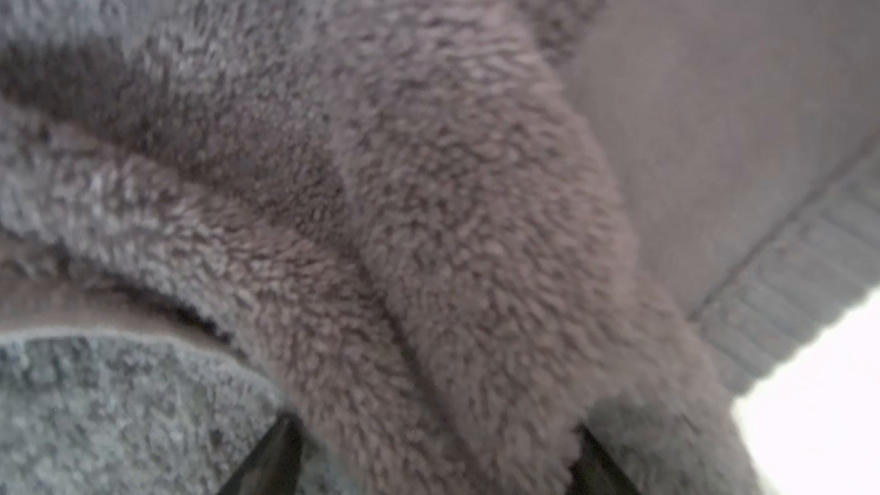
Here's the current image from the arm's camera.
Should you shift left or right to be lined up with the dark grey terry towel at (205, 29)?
left
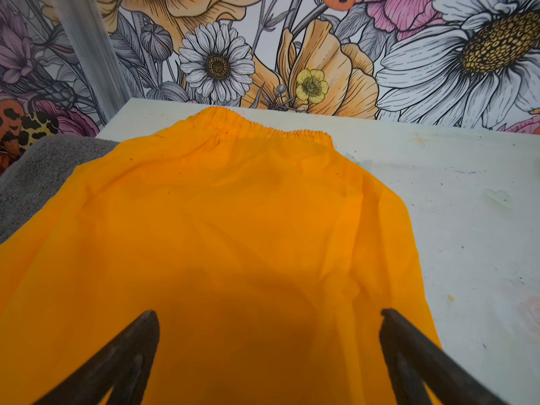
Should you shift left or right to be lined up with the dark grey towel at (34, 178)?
left
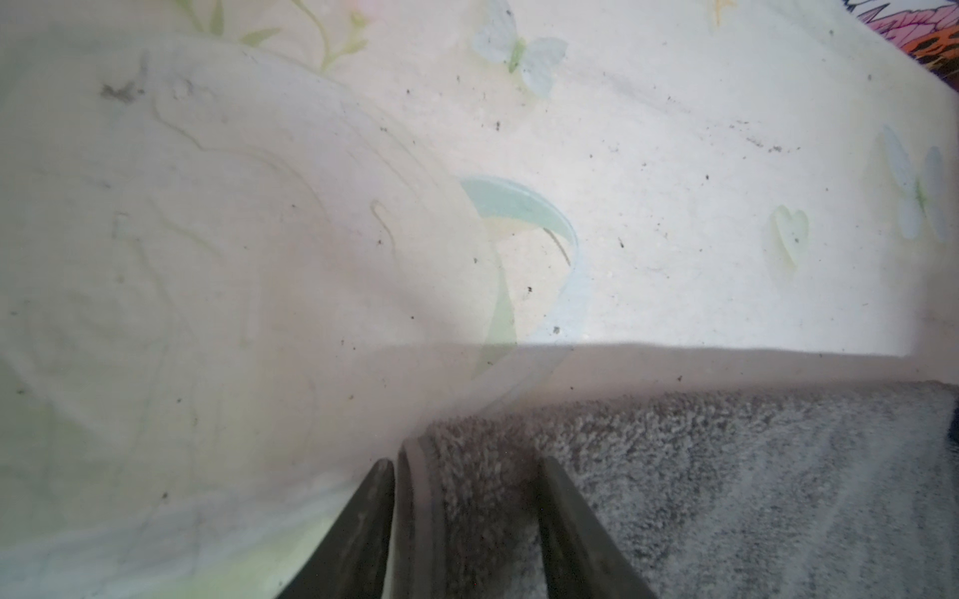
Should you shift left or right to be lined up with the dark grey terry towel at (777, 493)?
right
